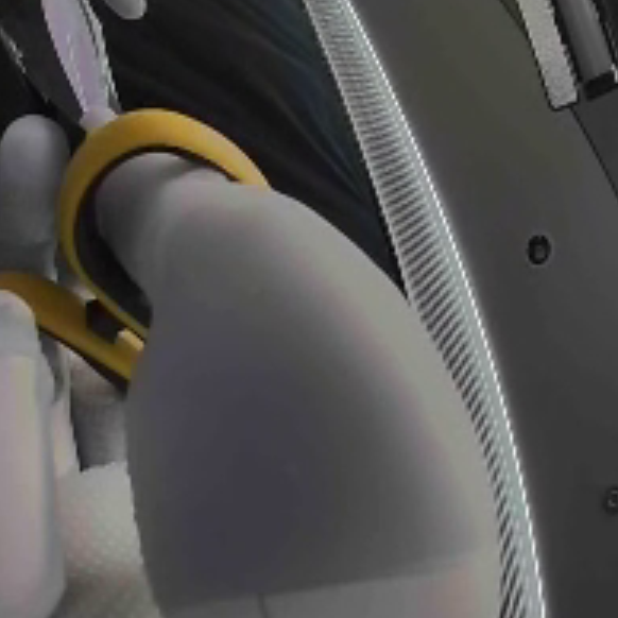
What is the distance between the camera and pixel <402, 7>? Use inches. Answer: I'd estimate 67.7 in.
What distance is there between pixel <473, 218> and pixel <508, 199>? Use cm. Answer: 13.5 cm
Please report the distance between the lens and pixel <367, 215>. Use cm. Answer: Estimated at 164.0 cm.
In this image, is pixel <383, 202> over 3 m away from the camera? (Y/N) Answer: N.
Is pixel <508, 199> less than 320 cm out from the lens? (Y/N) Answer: Y.
